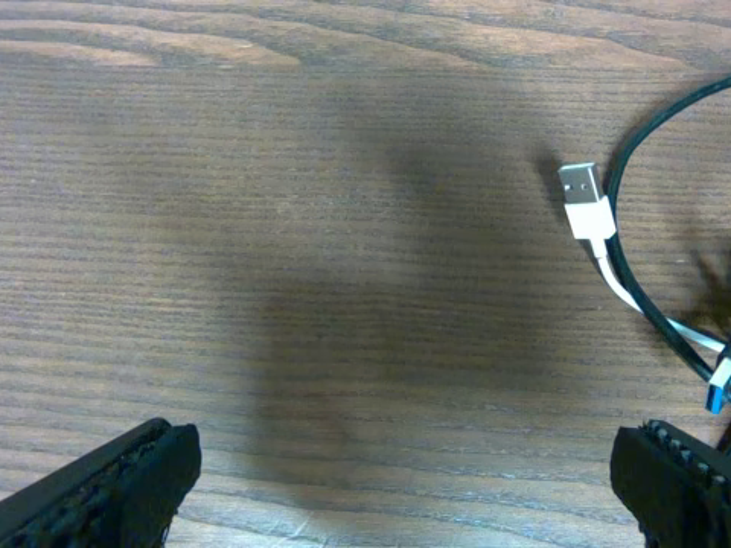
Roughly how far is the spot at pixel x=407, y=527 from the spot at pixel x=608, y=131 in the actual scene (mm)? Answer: 165 millimeters
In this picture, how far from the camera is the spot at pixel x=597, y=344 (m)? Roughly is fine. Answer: 0.17 meters
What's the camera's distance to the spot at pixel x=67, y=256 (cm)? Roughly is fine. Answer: 20 centimeters
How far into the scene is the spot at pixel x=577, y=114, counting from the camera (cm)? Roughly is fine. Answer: 19 centimeters
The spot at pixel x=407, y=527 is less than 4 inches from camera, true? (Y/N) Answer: N
